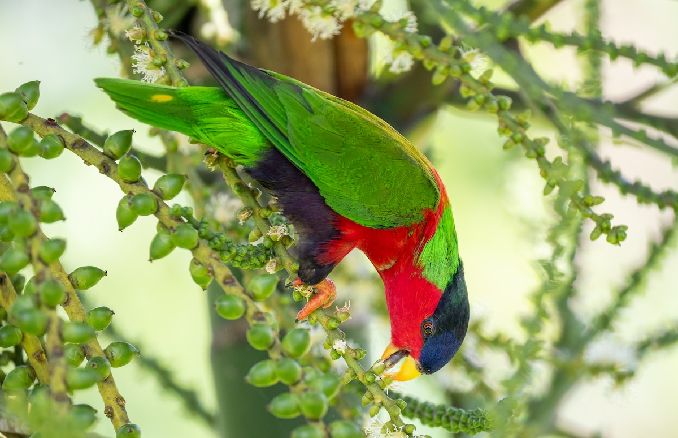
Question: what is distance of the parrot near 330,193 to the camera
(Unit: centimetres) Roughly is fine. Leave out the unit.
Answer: 36

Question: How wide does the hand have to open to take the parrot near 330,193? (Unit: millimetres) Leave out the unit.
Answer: 69

